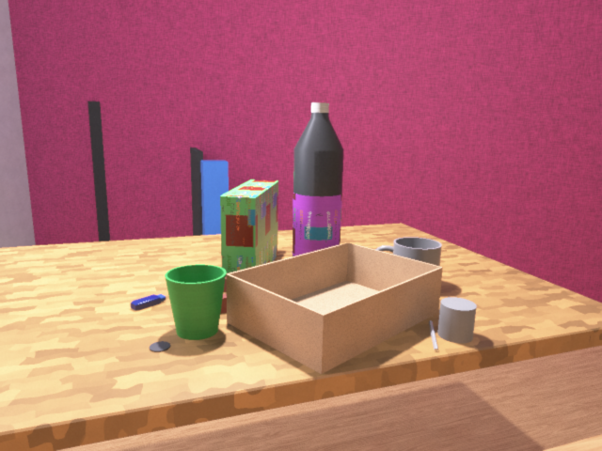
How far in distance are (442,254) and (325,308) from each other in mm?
423

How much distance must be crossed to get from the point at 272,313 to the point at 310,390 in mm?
105

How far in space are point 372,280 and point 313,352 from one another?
28.1 cm

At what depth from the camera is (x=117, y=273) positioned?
844mm

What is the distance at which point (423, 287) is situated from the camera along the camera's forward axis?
2.154 feet

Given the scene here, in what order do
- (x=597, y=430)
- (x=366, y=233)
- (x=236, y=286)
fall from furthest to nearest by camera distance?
(x=597, y=430) → (x=366, y=233) → (x=236, y=286)

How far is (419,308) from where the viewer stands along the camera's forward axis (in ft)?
2.157

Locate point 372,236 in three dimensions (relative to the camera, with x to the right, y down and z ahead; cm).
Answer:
(18.1, 2.7, 116.1)

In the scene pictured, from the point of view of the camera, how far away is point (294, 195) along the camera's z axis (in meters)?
0.815

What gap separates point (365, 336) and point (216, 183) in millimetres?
2108

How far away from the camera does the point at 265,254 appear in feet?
2.798

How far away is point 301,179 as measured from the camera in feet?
2.599

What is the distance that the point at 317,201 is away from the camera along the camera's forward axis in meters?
0.789

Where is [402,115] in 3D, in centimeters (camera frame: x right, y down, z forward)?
(61.8, -67.6, 281.5)

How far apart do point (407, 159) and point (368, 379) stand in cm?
246.5

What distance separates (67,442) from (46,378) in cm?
9.6

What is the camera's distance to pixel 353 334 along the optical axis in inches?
21.83

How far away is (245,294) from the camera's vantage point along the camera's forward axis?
2.003ft

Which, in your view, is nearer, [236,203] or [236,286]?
[236,286]

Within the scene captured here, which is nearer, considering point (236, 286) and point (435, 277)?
point (236, 286)

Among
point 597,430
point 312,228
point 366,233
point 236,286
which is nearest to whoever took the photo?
point 236,286

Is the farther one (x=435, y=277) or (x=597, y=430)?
(x=597, y=430)

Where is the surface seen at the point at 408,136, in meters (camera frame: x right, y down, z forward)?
(0.662, -0.547, 2.832)
